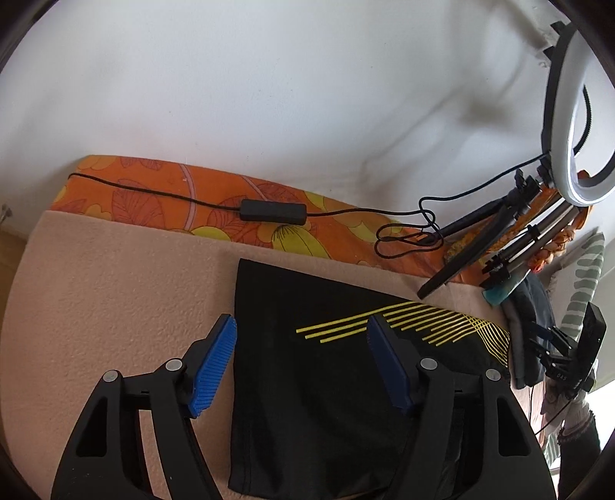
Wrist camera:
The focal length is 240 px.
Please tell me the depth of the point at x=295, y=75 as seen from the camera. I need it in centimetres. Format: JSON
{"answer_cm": 16.4}
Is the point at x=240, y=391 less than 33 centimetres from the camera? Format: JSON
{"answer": true}
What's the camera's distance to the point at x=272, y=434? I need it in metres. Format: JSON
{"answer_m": 0.138}
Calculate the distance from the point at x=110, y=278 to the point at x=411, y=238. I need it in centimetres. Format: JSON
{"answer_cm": 37.5}
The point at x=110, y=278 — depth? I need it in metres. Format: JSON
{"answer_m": 0.149}
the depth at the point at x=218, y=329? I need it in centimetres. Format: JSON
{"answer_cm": 9.1}
